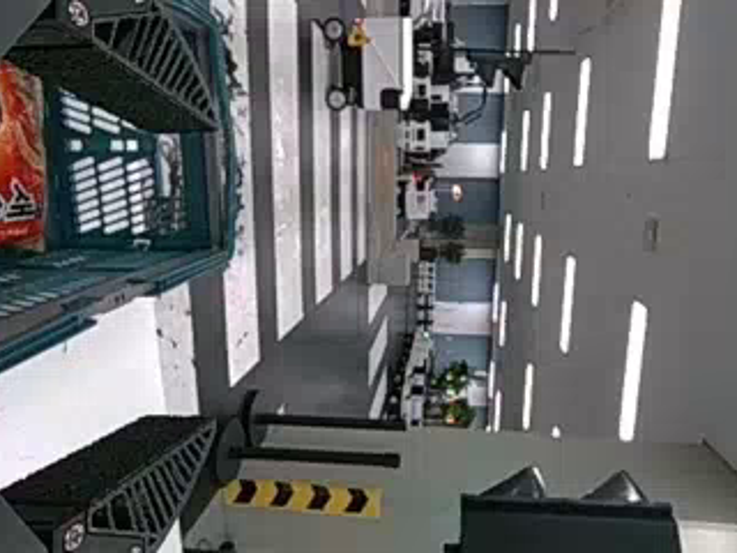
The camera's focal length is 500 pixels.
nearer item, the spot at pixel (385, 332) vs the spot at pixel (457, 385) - the spot at pixel (385, 332)
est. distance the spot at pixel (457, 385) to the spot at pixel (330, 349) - 660 cm
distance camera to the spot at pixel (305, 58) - 363 cm
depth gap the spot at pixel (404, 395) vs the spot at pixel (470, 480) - 669 cm
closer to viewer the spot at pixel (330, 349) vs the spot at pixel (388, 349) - the spot at pixel (330, 349)
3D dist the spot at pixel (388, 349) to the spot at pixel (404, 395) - 90 cm
